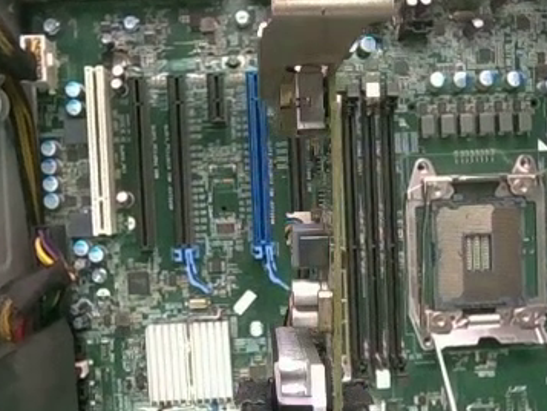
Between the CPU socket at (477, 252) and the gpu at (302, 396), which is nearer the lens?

The gpu.

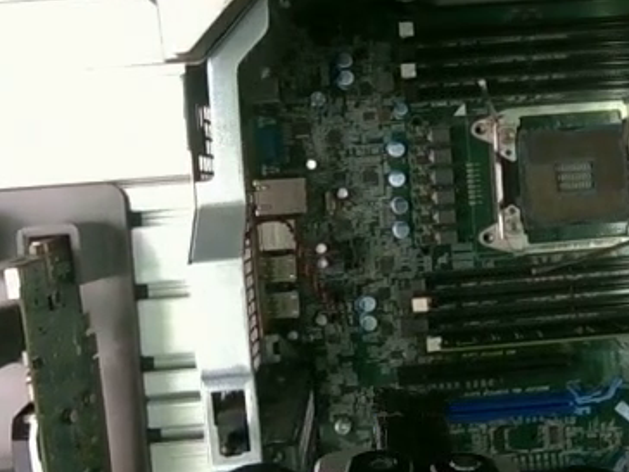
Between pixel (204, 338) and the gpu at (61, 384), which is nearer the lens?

Pixel (204, 338).

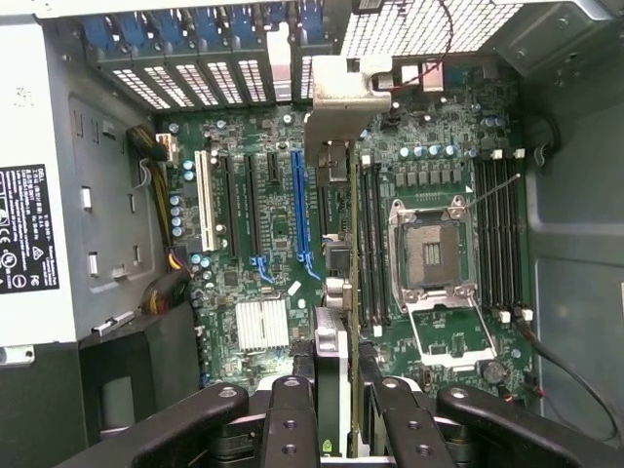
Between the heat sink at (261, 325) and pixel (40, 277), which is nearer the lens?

Pixel (40, 277).

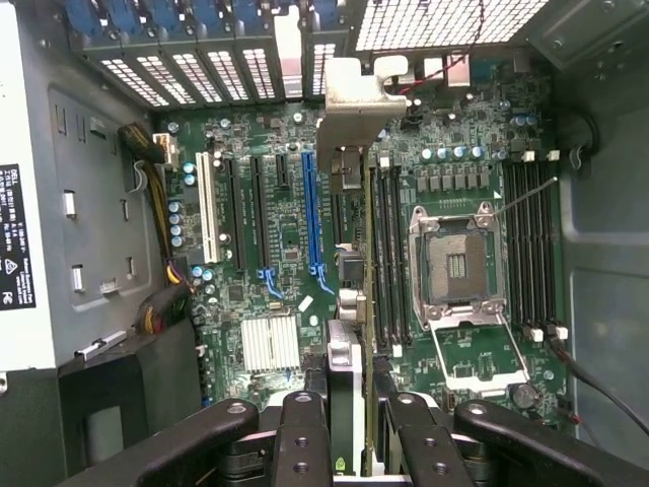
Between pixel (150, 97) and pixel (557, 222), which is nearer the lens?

Pixel (150, 97).

